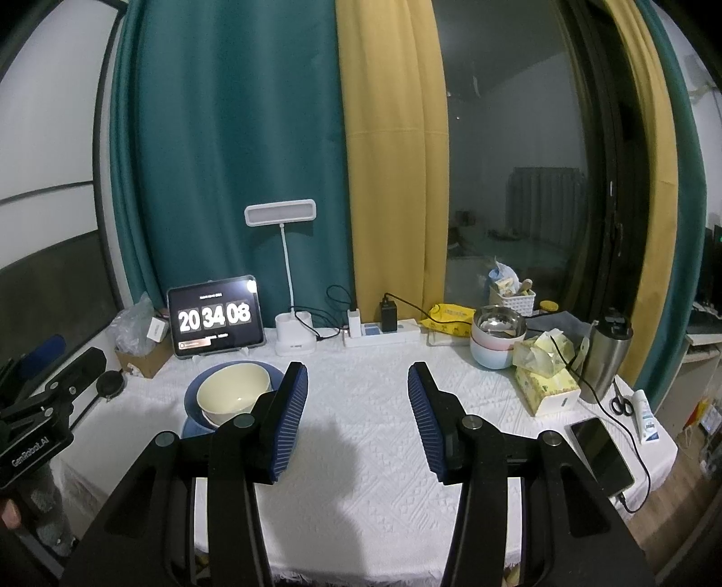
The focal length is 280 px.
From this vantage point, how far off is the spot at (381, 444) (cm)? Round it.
39 cm.
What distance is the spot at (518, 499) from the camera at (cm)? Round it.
25 cm.
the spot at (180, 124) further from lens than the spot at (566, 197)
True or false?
False.
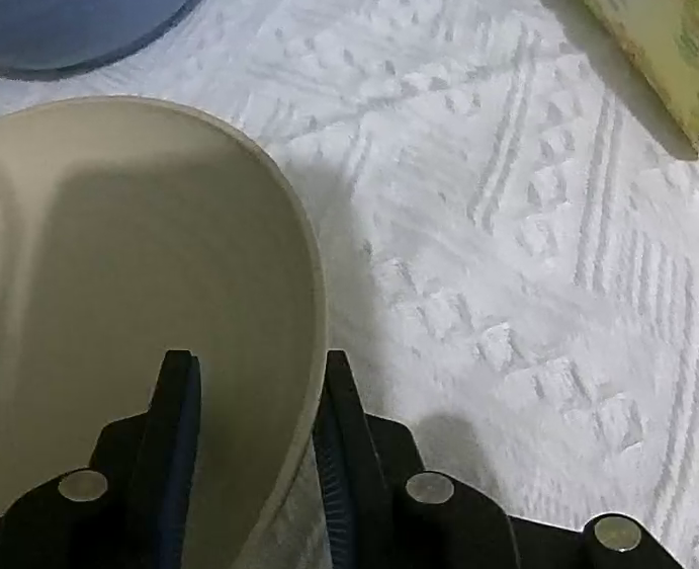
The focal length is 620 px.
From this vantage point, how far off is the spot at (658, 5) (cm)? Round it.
15 cm.
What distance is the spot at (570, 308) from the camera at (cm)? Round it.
15 cm.
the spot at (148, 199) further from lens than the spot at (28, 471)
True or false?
True.
